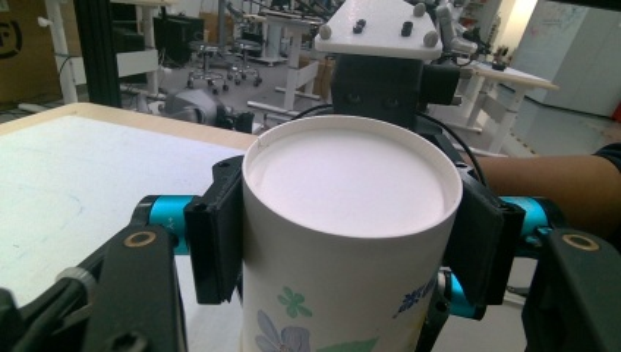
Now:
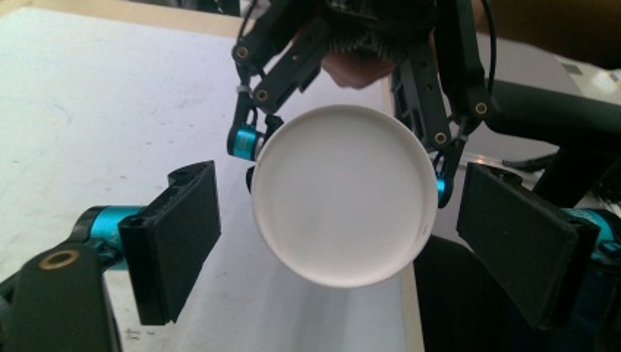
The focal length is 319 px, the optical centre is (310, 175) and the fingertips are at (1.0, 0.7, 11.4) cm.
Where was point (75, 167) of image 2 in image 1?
[73, 256]
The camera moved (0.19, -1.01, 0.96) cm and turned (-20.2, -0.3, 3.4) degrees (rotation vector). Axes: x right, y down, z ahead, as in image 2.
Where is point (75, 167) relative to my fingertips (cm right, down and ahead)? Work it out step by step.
Same point in image 1: (73, 256)
Lens distortion: small
Corrected for the turn = (73, 256) rotated by (20.2, 0.3, -3.4) degrees = (85, 155)
Parallax in y = 155 - 167 = -12 px
Pixels from centre = 155 - 175 = -20 px
Depth = (focal length * move down - pixels from centre * move ahead) / parallax = (319 * (-1.01) - (-20) * 0.96) / (-12) = (-322.19 - (-19.2)) / (-12) = -302.99 / (-12) = 25.2 cm
Right of the camera ~ -18.8 cm
Down from the camera ~ -0.6 cm
Offset = (right, down, depth) - fingertips = (-18.8, -0.6, 25.2) - (1.0, 0.7, 11.4) = (-19.8, -1.3, 13.8) cm
Between the fingers? no
